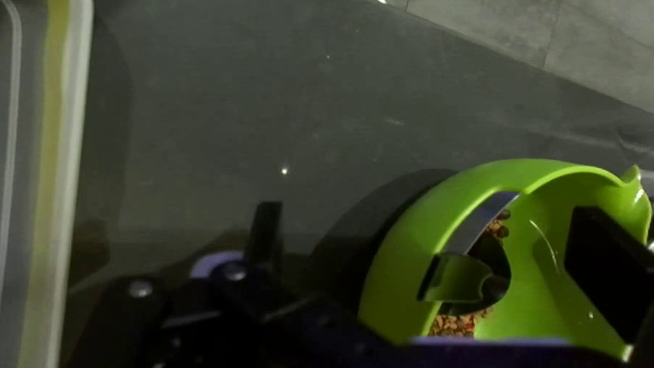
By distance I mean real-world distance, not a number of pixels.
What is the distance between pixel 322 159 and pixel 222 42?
0.270 ft

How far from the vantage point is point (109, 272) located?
24.4 cm

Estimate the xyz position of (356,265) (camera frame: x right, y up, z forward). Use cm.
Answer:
(1.8, -4.9, 32.0)

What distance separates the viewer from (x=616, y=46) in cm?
197.6

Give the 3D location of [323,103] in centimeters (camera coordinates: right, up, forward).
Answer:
(-0.2, 4.3, 27.9)

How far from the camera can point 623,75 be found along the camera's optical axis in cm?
204.5

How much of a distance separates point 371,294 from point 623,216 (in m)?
0.17

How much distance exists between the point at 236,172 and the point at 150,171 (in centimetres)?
4.2

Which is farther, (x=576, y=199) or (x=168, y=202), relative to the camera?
(x=576, y=199)

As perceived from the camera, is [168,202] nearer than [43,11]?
No

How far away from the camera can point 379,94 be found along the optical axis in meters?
0.30

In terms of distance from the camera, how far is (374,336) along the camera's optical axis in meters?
0.09

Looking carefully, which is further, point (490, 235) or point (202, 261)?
point (490, 235)

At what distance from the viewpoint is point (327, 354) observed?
85 millimetres

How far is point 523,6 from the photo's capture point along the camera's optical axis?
165.3 centimetres

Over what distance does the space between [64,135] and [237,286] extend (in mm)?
88

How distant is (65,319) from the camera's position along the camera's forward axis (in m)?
0.24
